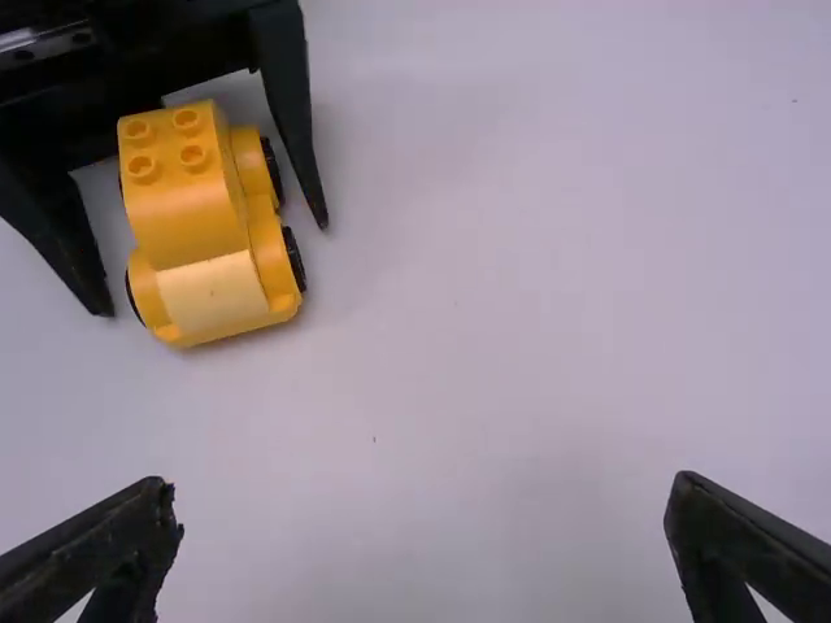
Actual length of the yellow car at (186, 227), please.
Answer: Probably 8.0 cm.
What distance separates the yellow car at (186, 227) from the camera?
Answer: It's about 16.2 cm away.
